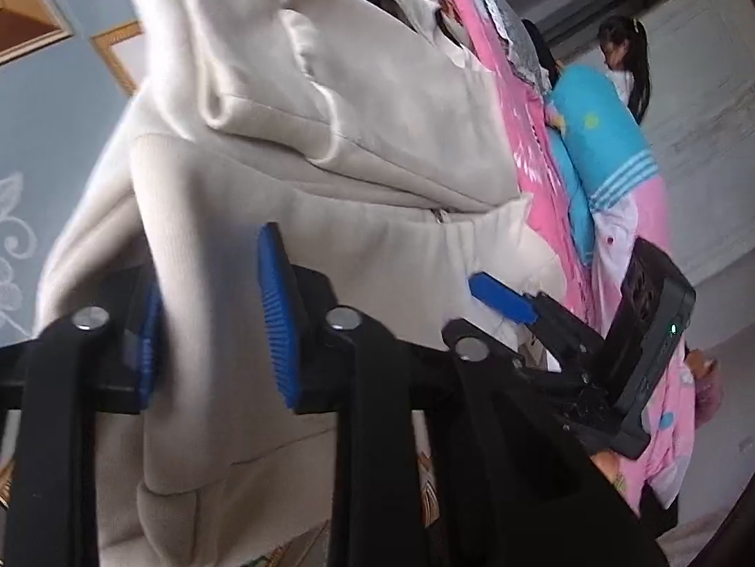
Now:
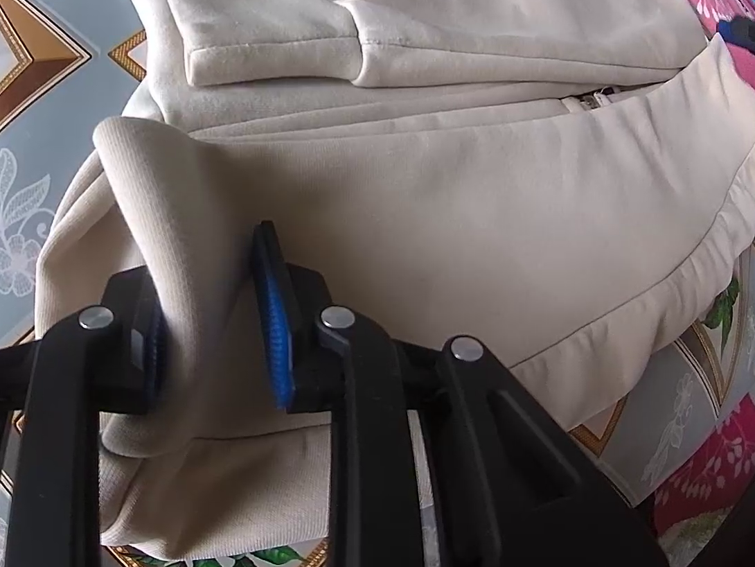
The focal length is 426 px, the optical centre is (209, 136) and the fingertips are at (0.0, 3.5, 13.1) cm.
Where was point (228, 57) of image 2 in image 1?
[258, 115]
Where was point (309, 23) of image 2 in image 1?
[305, 101]
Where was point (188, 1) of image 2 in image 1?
[217, 34]
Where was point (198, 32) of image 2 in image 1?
[237, 79]
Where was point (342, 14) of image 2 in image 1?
[320, 99]
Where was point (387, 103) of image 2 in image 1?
[338, 186]
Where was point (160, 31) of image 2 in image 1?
[177, 51]
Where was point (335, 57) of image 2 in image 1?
[317, 140]
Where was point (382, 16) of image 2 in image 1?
[348, 113]
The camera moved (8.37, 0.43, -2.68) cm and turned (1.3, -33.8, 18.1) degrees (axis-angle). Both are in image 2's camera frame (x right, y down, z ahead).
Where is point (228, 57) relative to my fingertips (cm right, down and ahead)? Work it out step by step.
Same point in image 1: (258, 115)
Lens distortion: small
Without the rotation = (258, 115) rotated by (-1.3, 33.8, -18.1) degrees = (553, 54)
Shift in x = 553 - 228 = 325 px
Pixels from centre = 553 - 209 = 344 px
Depth = (focal length * move right - pixels from centre * move ahead) / shift = (426 * 8.37 - 344 * (-2.68)) / 325 = (3565.62 - (-921.92)) / 325 = 4487.54 / 325 = 13.8 cm
Right of the camera = (x - centre x) * depth / focal length = (228 - 209) * 13.8 / 426 = 0.6 cm
Down from the camera = (y - centre y) * depth / focal length = (57 - 136) * 13.8 / 426 = -2.6 cm
Offset = (right, down, depth) - fingertips = (0.6, -2.6, 13.8) - (0.0, 3.5, 13.1) = (0.6, -6.1, 0.7) cm
Between the fingers? no
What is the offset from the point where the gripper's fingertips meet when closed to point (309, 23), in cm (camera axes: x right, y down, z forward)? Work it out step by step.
Same point in image 1: (305, 101)
Lens distortion: small
Without the rotation = (305, 101) rotated by (-1.3, 33.8, -18.1) degrees = (626, 9)
Shift in x = 626 - 309 = 317 px
Pixels from centre = 626 - 209 = 417 px
Depth = (focal length * move right - pixels from centre * move ahead) / shift = (426 * 8.37 - 417 * (-2.68)) / 317 = (3565.62 - (-1117.56)) / 317 = 4683.18 / 317 = 14.8 cm
Right of the camera: about 3.7 cm
Down from the camera: about -4.1 cm
Offset = (right, down, depth) - fingertips = (3.7, -4.1, 14.8) - (0.0, 3.5, 13.1) = (3.7, -7.6, 1.7) cm
Between the fingers? no
